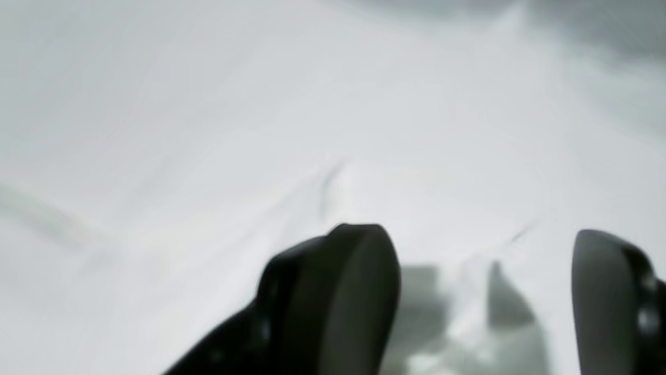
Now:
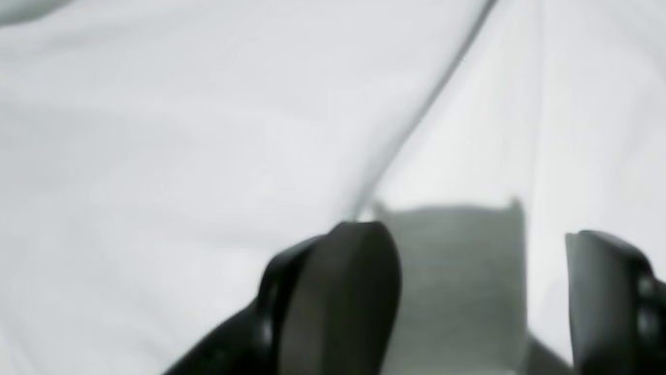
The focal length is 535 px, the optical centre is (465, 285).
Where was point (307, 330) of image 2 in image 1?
on the gripper
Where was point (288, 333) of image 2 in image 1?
on the gripper
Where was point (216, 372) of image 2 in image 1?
on the gripper
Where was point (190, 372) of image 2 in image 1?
on the gripper
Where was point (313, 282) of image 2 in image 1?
on the gripper
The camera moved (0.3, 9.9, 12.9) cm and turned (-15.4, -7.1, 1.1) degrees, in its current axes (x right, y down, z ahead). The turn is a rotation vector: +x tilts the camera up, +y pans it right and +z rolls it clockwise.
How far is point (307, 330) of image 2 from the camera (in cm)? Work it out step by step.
In image 1: it moves with the camera, so can't triangulate
Estimated depth: about 8.1 cm
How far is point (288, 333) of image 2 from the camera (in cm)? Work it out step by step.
In image 1: it moves with the camera, so can't triangulate
Estimated depth: about 8.0 cm
